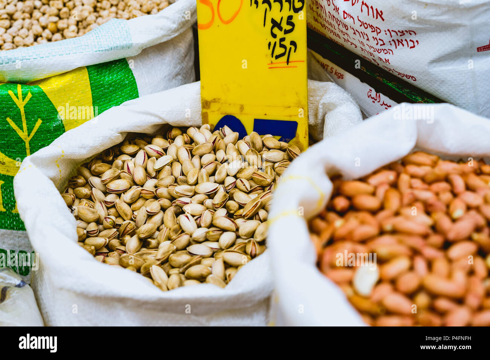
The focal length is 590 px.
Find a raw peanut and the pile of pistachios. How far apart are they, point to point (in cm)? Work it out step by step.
Raw peanut: at (443, 286), depth: about 29.1 cm
Pile of pistachios: at (179, 203), depth: about 43.1 cm
Gap in the image plane: about 15.0 cm
Depth gap = 43.1 - 29.1 = 14.0 cm
Straight-line distance = sqrt(gap in the image plane^2 + depth gap^2) = sqrt(15.0^2 + 14.0^2) = 20.5 cm
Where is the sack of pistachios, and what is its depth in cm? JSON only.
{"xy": [156, 216], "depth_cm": 42.5}
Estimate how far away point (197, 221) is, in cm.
41.8
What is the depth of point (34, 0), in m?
0.585
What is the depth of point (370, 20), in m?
0.425
